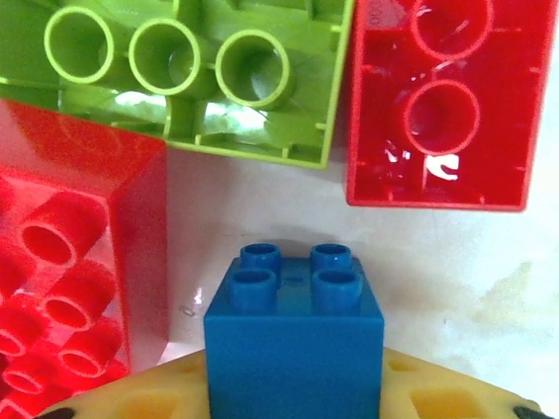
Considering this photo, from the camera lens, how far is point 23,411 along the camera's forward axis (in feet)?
0.286

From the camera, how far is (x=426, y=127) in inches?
3.10

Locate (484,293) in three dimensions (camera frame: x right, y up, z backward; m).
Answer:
(0.051, -0.021, -0.095)

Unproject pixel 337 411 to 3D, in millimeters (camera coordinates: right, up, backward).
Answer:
(11, -37, -70)

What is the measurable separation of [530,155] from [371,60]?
3.4 cm

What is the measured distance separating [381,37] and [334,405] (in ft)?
0.221

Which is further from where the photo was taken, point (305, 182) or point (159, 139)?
point (305, 182)

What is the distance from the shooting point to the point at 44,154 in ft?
0.202

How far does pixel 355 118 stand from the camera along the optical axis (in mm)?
67

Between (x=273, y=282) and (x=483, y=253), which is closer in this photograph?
(x=273, y=282)

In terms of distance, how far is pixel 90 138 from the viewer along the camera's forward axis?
6.8 centimetres

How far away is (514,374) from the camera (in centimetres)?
9.8

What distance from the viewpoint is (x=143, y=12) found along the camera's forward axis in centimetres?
8.8

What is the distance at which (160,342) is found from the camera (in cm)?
10.0

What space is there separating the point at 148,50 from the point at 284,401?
0.071m

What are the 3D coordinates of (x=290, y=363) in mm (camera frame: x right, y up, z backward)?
(2, -27, -68)

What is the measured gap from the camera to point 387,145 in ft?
0.263

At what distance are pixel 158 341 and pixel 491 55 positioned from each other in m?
0.097

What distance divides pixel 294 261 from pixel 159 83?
1.94 inches

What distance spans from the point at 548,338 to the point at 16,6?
138 mm

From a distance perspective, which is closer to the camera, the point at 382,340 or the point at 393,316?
the point at 382,340
